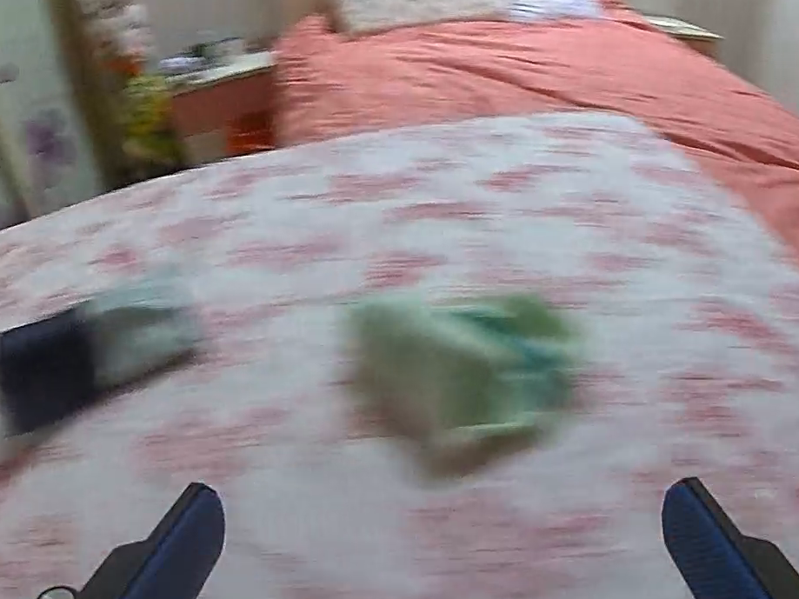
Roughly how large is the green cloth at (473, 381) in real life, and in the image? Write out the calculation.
True size ≈ 8.4 cm
Edges: (359, 383), (572, 380)
Size in the image = √((572 − 359)² + (383 − 380)²) = 213 px
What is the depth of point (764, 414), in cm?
19.3
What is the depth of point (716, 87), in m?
1.277
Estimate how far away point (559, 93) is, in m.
1.207
